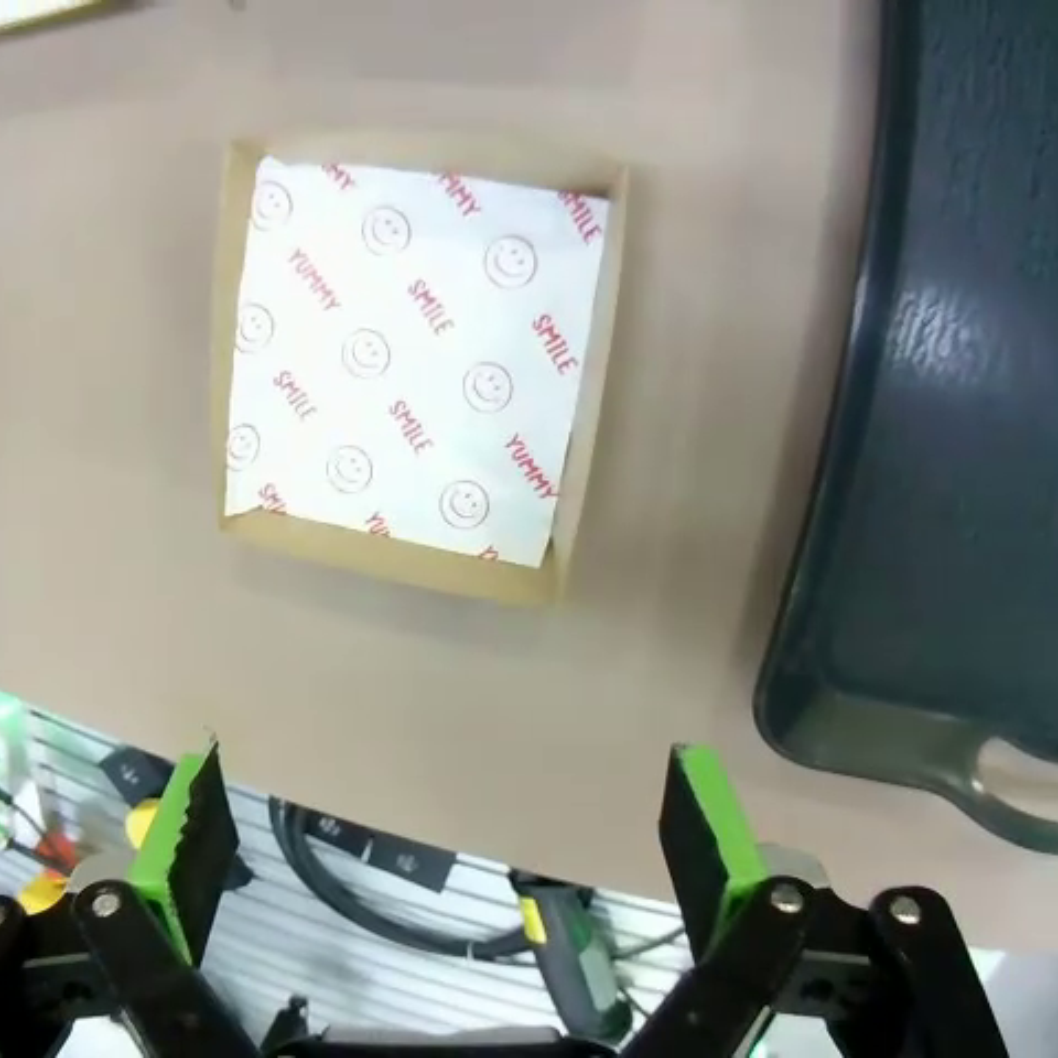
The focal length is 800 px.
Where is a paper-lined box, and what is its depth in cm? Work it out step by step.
Location: (422, 371)
Endpoints: (374, 574), (434, 135)
Span in the image = sqrt((434 - 374)^2 + (574 - 135)^2) = 443 px
True span: about 15.3 cm
Depth = focal length * true span / span in the image = 800 * 15.3 / 443 = 27.6 cm
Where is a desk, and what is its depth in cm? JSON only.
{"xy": [56, 331], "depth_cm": 31.2}
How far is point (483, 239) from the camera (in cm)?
25.0
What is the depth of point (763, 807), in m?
0.296
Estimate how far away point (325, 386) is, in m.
0.284
